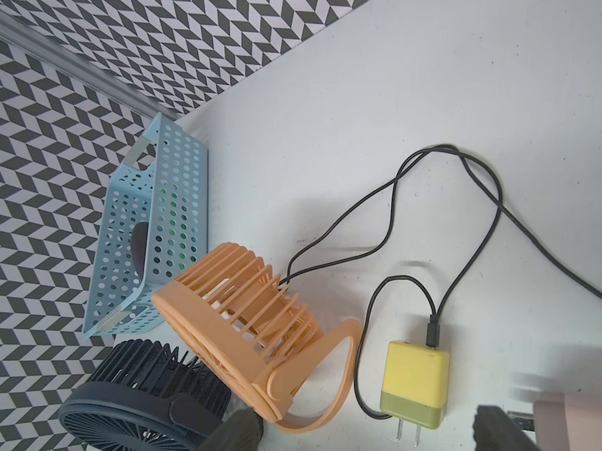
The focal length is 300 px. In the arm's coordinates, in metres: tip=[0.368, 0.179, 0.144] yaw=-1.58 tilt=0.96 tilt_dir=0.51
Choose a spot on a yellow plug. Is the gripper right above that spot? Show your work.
Yellow plug: at (413, 379)
Going straight down, the gripper lands at: (466, 386)
Gap right in the picture ≈ -0.023 m
Gap up in the picture ≈ 0.005 m
Picture right, in the arm's axes = (cos(yaw), sin(yaw)) = (cos(-1.58), sin(-1.58)) = (-0.009, -1.000)
Picture up, in the arm's axes = (-sin(yaw), cos(yaw)) = (1.000, -0.009)
Move = gap right × picture right + gap up × picture up = -0.023 × (-0.009, -1.000) + 0.005 × (1.000, -0.009) = (0.005, 0.023) m
Goal = tip + move = (0.368, 0.179) + (0.005, 0.023) = (0.373, 0.202) m
Distance to move = √(0.005² + 0.023²) = 0.024 m
Lined up (within 0.02 m)? 0.024 ≥ 0.02, so no
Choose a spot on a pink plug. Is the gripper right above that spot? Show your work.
Pink plug: at (600, 435)
Going straight down, the gripper lands at: (466, 386)
Gap right in the picture ≈ 0.064 m
Gap up in the picture ≈ -0.014 m
Picture right, in the arm's axes = (cos(yaw), sin(yaw)) = (cos(-1.58), sin(-1.58)) = (-0.009, -1.000)
Picture up, in the arm's axes = (-sin(yaw), cos(yaw)) = (1.000, -0.009)
Move = gap right × picture right + gap up × picture up = 0.064 × (-0.009, -1.000) + (-0.014) × (1.000, -0.009) = (-0.015, -0.064) m
Goal = tip + move = (0.368, 0.179) + (-0.015, -0.064) = (0.353, 0.115) m
Distance to move = √((-0.015)² + (-0.064)²) = 0.066 m
Lined up (within 0.02 m)? 0.066 ≥ 0.02, so no
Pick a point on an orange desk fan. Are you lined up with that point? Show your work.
Orange desk fan: at (240, 335)
Going straight down, the gripper lands at: (466, 386)
Gap right in the picture ≈ -0.104 m
Gap up in the picture ≈ 0.028 m
Picture right, in the arm's axes = (cos(yaw), sin(yaw)) = (cos(-1.58), sin(-1.58)) = (-0.009, -1.000)
Picture up, in the arm's axes = (-sin(yaw), cos(yaw)) = (1.000, -0.009)
Move = gap right × picture right + gap up × picture up = -0.104 × (-0.009, -1.000) + 0.028 × (1.000, -0.009) = (0.029, 0.104) m
Goal = tip + move = (0.368, 0.179) + (0.029, 0.104) = (0.397, 0.283) m
Distance to move = √(0.029² + 0.104²) = 0.108 m
Lined up (within 0.02 m)? 0.108 ≥ 0.02, so no
